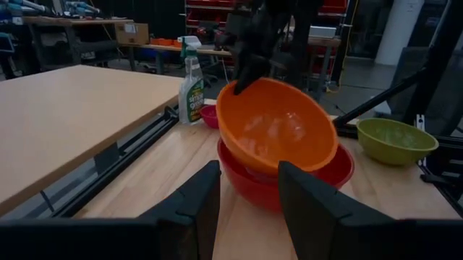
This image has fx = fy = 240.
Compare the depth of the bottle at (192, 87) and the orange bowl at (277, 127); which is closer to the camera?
The orange bowl is the nearer one.

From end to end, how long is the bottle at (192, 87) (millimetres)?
I'd put the bottle at (192, 87) at 241 millimetres.

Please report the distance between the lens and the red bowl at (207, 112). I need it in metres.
Roughly 0.796 metres from the viewpoint.

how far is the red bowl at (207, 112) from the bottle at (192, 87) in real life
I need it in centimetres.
It comes to 10.3 centimetres.

